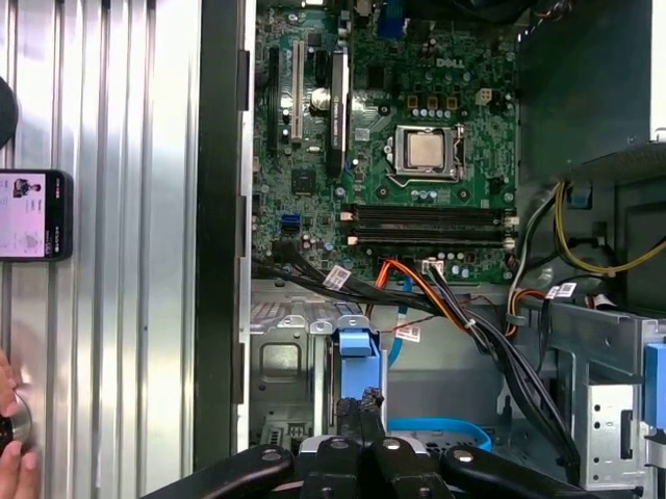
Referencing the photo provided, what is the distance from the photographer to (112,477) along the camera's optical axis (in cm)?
37.3

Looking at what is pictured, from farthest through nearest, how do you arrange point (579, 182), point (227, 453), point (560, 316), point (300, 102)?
point (579, 182) → point (300, 102) → point (560, 316) → point (227, 453)

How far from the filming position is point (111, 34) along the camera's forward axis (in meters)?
0.370

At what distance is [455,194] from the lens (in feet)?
1.231

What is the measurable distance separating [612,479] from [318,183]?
0.290 m

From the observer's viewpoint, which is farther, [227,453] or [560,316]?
[560,316]

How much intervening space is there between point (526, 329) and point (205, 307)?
26.7 cm

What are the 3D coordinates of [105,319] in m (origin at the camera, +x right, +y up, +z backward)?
(-0.204, -0.058, -0.370)

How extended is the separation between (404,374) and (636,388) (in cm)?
19.3

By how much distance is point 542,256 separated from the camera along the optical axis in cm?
39.2

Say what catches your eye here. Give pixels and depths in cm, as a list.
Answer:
- slatted table (114, 126): 37.1 cm
- green motherboard (313, 104): 36.0 cm
- phone (31, 215): 35.2 cm
- disk (354, 343): 22.2 cm

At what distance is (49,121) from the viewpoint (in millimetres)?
366

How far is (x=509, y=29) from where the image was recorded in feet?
1.239

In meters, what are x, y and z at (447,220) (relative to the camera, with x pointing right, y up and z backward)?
(0.104, 0.031, -0.370)

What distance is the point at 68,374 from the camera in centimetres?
36.9

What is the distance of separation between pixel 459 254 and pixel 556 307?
8.9 centimetres

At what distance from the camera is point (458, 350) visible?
0.395 metres

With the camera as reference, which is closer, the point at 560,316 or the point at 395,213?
the point at 560,316
